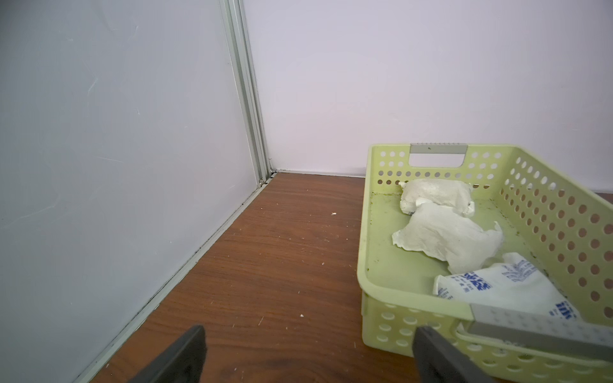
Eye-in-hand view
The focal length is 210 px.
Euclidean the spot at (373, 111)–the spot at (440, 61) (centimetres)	13
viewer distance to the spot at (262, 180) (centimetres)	53
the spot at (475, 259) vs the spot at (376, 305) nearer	spot at (376, 305)
